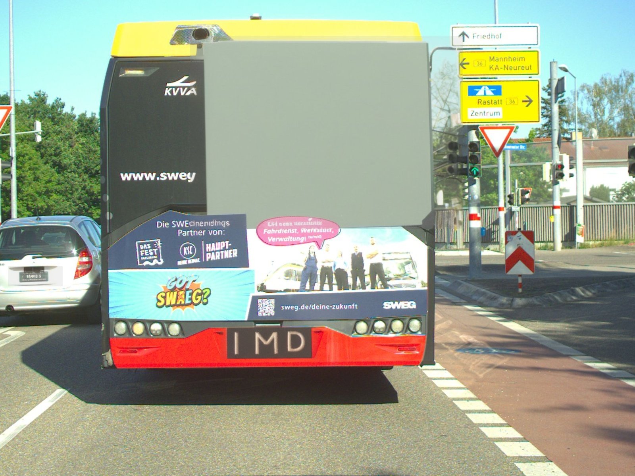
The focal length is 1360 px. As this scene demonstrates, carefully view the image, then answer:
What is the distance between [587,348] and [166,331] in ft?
24.1

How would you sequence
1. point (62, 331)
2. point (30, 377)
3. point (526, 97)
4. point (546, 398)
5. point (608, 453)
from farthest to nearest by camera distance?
point (526, 97)
point (62, 331)
point (30, 377)
point (546, 398)
point (608, 453)

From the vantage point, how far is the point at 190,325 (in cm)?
1006

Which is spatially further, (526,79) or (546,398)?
(526,79)

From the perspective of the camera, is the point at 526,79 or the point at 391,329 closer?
the point at 391,329

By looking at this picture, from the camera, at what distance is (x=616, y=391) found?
12138 mm

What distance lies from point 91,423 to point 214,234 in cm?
168

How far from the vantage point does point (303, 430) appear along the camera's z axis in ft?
32.3

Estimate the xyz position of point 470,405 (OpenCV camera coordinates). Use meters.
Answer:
(1.25, 1.36, 11.16)

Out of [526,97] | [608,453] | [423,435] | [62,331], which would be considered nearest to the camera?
[608,453]

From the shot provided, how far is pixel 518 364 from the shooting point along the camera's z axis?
14.2 m

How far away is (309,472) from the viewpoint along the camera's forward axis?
26.9 ft

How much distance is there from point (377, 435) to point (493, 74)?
2182 cm

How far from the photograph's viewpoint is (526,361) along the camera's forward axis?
47.8ft

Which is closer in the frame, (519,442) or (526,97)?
(519,442)

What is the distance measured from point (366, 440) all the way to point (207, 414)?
1690 mm

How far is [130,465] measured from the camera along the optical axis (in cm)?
837

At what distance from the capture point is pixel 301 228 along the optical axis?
34.3ft

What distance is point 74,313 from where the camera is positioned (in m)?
19.3

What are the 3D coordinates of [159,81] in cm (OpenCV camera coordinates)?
(-117, -115, 1002)

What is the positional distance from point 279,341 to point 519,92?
70.1ft

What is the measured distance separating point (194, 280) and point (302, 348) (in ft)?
3.11

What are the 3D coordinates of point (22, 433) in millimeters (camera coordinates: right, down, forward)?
(-2097, 1383, 9668)
